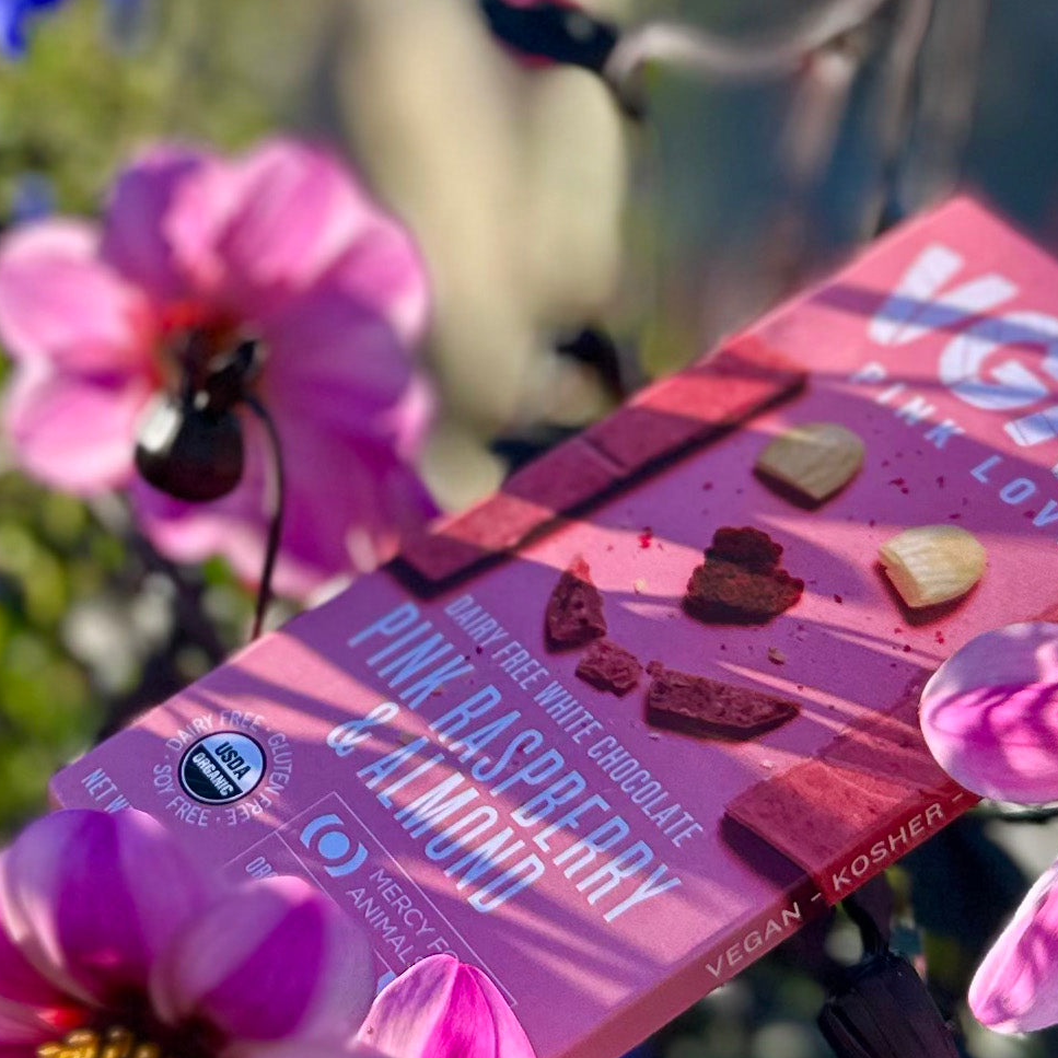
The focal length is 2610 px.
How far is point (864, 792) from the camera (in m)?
0.329
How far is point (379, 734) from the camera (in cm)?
34.1
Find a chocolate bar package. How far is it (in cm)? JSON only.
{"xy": [705, 636], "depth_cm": 34.5}
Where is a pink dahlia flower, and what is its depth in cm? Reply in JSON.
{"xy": [201, 313], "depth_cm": 43.0}
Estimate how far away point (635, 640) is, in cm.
34.6
